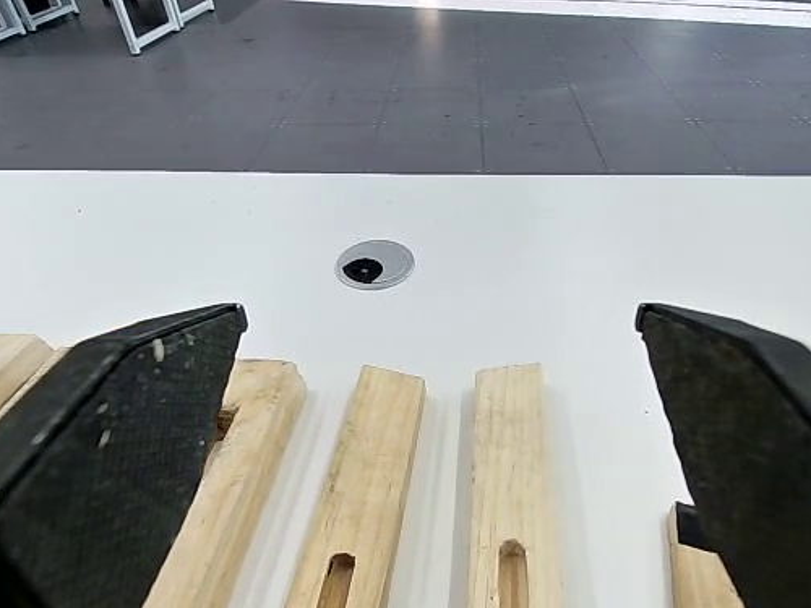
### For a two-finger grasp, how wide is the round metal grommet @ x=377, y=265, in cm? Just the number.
5.8

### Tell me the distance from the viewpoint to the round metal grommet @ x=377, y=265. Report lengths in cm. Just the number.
36.2

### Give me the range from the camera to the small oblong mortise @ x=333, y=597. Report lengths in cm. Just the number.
18.2

